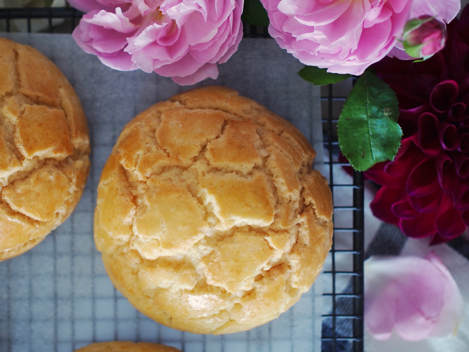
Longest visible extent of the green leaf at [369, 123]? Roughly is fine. 4 centimetres.
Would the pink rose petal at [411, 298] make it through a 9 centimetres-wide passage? Yes.
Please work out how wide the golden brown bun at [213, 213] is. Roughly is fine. 10 centimetres.
